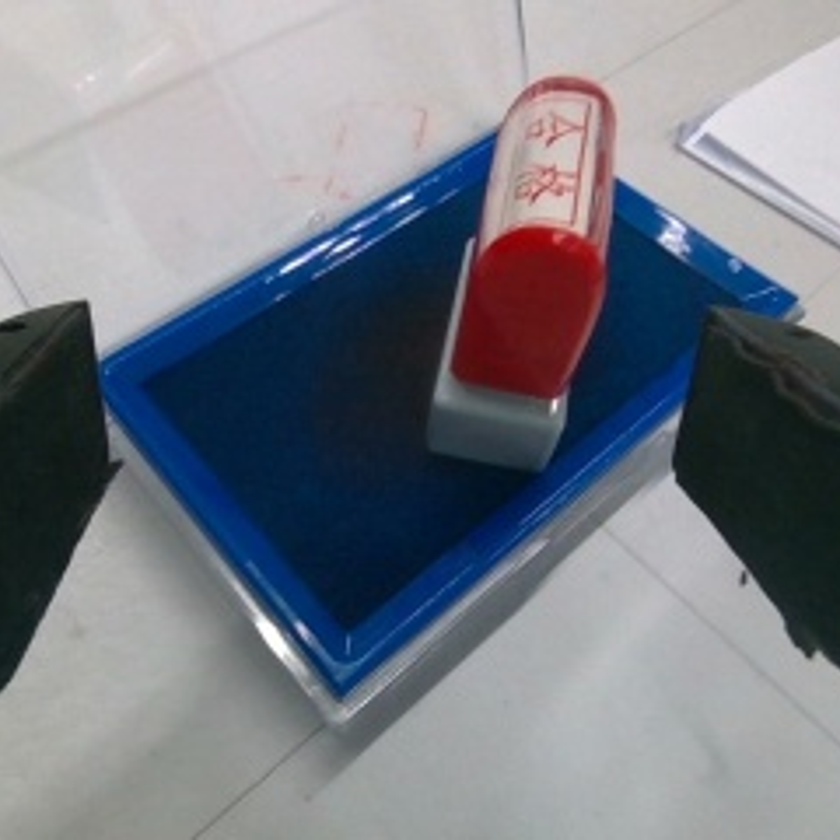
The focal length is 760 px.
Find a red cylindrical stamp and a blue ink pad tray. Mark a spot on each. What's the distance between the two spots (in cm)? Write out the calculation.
Red cylindrical stamp: pixel (537, 281), depth ≈ 10.8 cm
Blue ink pad tray: pixel (383, 544), depth ≈ 13.8 cm
Gap in the image plane ≈ 4.7 cm
Depth gap = 13.8 - 10.8 = 3.0 cm
Straight-line distance = √(gap in the image plane² + depth gap²) = √(4.7² + 3.0²) = 5.6 cm
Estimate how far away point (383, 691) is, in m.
0.138
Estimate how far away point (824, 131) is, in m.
0.218
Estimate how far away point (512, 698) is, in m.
0.137
